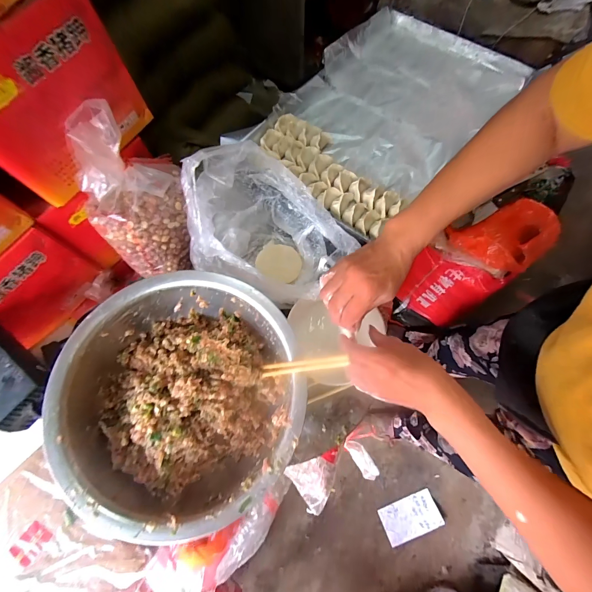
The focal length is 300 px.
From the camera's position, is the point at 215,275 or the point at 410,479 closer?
the point at 215,275

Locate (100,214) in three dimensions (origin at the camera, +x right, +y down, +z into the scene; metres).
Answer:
(-0.302, -0.126, 0.461)

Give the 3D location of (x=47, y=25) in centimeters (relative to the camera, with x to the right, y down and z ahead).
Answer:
(-29.5, -32.0, 35.3)

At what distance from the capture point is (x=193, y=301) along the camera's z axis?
1.587 feet

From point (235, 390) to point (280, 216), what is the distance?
13.00 inches

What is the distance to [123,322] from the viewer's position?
440mm

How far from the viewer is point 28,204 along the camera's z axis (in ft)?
1.50

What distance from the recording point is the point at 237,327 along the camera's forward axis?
485 millimetres

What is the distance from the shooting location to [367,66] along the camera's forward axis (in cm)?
69.1

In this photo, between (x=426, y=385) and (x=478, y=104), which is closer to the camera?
(x=426, y=385)

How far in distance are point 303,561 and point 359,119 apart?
4.136 ft

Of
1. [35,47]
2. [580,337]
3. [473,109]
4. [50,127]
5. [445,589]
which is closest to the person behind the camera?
[580,337]

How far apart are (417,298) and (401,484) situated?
641mm

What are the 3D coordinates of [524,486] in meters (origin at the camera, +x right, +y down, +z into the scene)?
(0.195, 0.163, 0.254)

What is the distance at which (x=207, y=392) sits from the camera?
402mm

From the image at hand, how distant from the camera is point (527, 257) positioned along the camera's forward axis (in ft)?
2.50

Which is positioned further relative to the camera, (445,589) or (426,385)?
(445,589)

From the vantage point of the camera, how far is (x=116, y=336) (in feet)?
1.46

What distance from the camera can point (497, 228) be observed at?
827mm

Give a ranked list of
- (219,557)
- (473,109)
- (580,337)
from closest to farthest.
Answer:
(580,337) < (219,557) < (473,109)

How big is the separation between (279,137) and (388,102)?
10.04 inches

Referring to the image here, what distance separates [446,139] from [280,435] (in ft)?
2.06

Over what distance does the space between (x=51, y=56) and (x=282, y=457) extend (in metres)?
0.57
